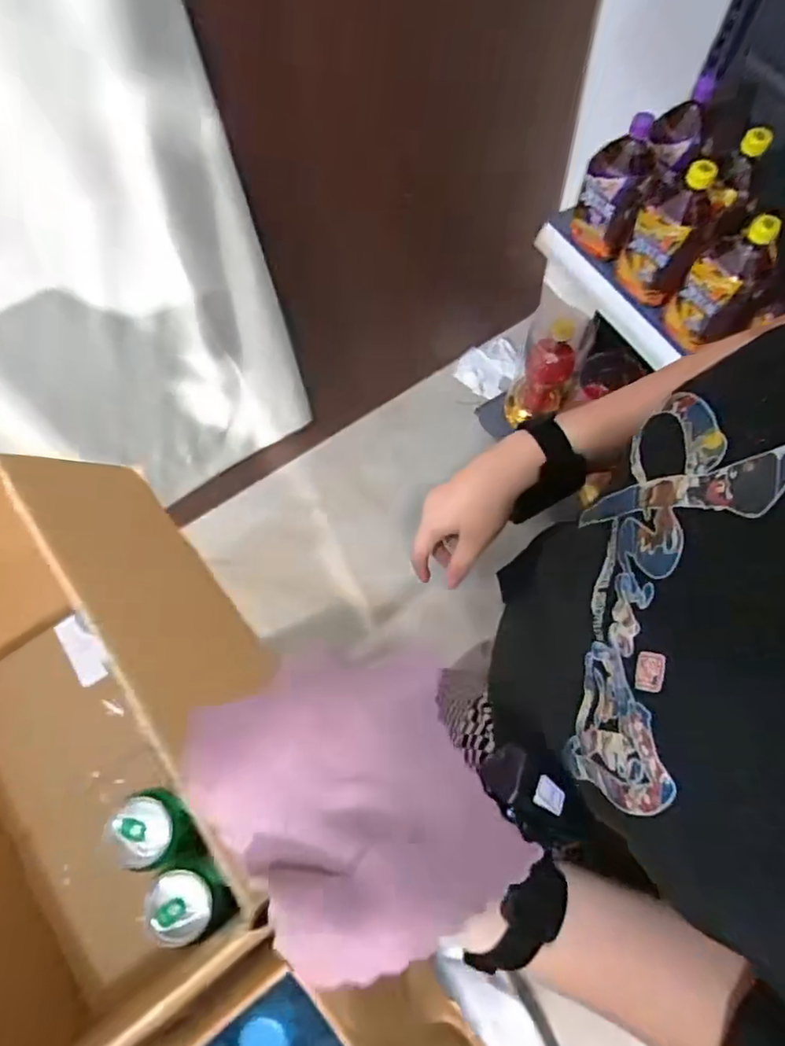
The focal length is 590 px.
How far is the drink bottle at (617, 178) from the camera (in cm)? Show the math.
Endpoints: (648, 112), (589, 256)
Physical size ≈ 21.8 cm
Apparent size = sqrt((648 - 589)^2 + (256 - 112)^2) = 156 px
Depth = focal length * physical size / apparent size = 590 * 21.8 / 156 = 82.4 cm
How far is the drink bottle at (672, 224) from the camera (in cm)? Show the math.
Endpoints: (705, 158), (639, 303)
Physical size ≈ 21.6 cm
Apparent size = sqrt((705 - 639)^2 + (303 - 158)^2) = 159 px
Depth = focal length * physical size / apparent size = 590 * 21.6 / 159 = 80.2 cm
